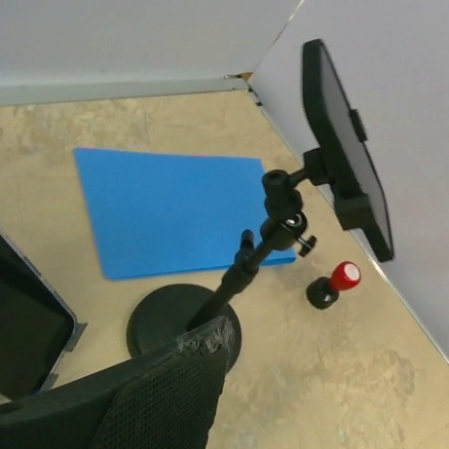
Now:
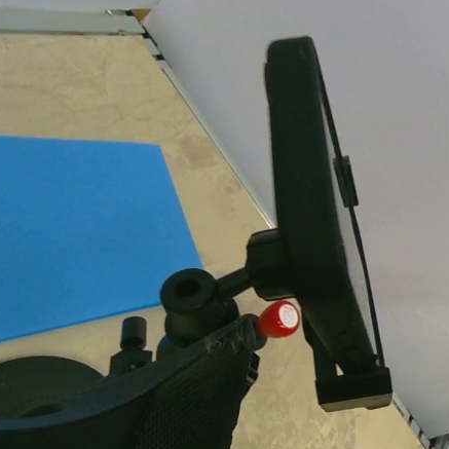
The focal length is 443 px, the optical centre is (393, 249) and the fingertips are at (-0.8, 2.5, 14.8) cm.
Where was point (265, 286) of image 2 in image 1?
[313, 177]
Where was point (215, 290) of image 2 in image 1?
[287, 178]
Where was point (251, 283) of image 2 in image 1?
[307, 176]
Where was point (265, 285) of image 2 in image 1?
[310, 176]
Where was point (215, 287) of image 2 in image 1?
[287, 176]
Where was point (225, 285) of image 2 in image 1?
[293, 178]
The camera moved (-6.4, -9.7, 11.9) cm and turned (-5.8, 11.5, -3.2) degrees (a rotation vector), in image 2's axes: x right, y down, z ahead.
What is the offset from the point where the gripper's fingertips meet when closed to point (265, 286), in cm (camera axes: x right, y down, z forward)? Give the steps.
Same point in image 1: (313, 177)
Lens distortion: small
Corrected for the turn = (313, 177) rotated by (5.8, -11.5, 3.2) degrees = (219, 117)
Disparity in y = 117 - 286 = -169 px
Pixels from centre = 117 - 249 = -132 px
Depth = (focal length · move down - pixels from centre · move ahead) / disparity = (443 · (-9.7) - (-132) · 11.9) / (-169) = (-4297.1 - (-1570.8)) / (-169) = -2726.3 / (-169) = 16.1 cm
Right of the camera = (x - centre x) · depth / focal length = (265 - 393) · 16.1 / 443 = -4.7 cm
Down from the camera = (y - centre y) · depth / focal length = (286 - 249) · 16.1 / 443 = 1.3 cm
Offset = (right, down, depth) - fingertips = (-4.7, 1.3, 16.1) - (-0.8, 2.5, 14.8) = (-3.9, -1.2, 1.3) cm
If I closed now, would that point be between the fingertips? no
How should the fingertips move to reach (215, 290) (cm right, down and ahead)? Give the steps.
Same point in image 1: (287, 178)
Lens distortion: small
Corrected for the turn = (287, 178) rotated by (5.8, -11.5, 3.2) degrees = (189, 115)
Disparity in y = 115 - 290 = -175 px
Pixels from centre = 115 - 249 = -134 px
Depth = (focal length · move down - pixels from centre · move ahead) / disparity = (443 · (-9.7) - (-134) · 11.9) / (-175) = (-4297.1 - (-1594.6)) / (-175) = -2702.5 / (-175) = 15.4 cm
Right of the camera = (x - centre x) · depth / focal length = (215 - 393) · 15.4 / 443 = -6.2 cm
Down from the camera = (y - centre y) · depth / focal length = (290 - 249) · 15.4 / 443 = 1.4 cm
Offset = (right, down, depth) - fingertips = (-6.2, 1.4, 15.4) - (-0.8, 2.5, 14.8) = (-5.4, -1.1, 0.6) cm
If I closed now, would that point be between the fingertips? no
